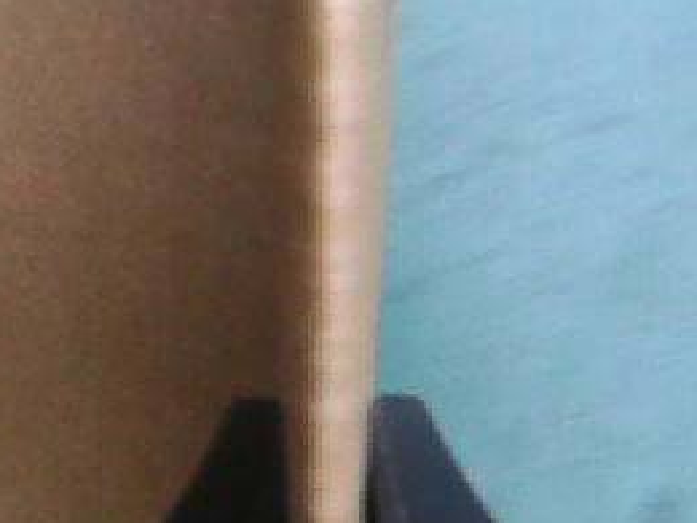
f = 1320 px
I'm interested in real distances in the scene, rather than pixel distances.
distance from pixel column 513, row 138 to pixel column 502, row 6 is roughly 1.0 inches
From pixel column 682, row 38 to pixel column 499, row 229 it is 2.0 inches.
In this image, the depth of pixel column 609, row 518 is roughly 10.4 inches.
